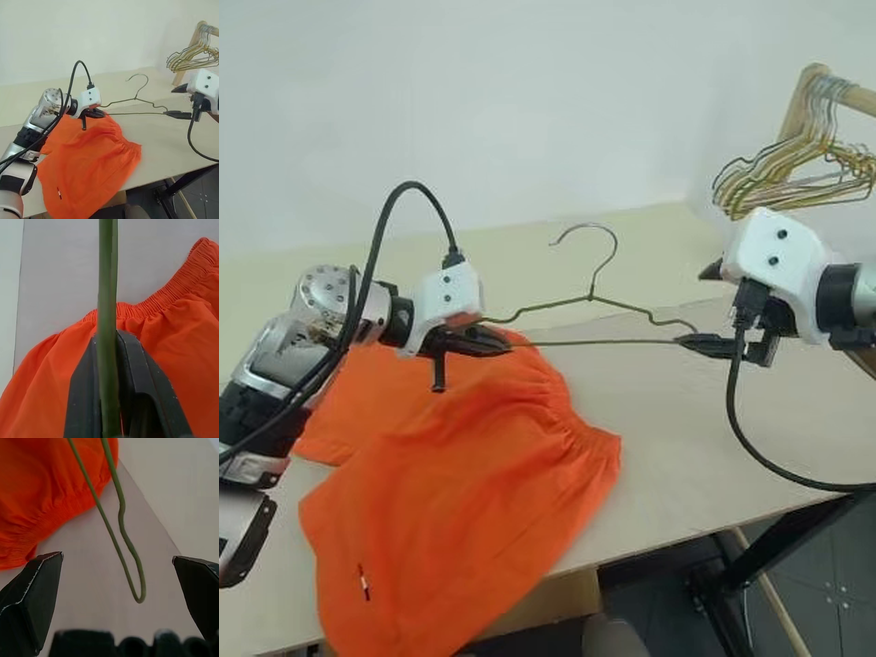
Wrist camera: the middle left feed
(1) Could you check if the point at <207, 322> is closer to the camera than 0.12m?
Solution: no
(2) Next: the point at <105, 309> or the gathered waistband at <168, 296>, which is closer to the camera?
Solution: the point at <105, 309>
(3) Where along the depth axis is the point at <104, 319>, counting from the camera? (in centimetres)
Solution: 7.5cm
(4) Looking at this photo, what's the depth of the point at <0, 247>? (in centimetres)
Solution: 38.4cm
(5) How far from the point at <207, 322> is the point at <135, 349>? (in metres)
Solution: 0.133m
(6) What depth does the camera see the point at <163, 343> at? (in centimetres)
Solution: 19.7cm
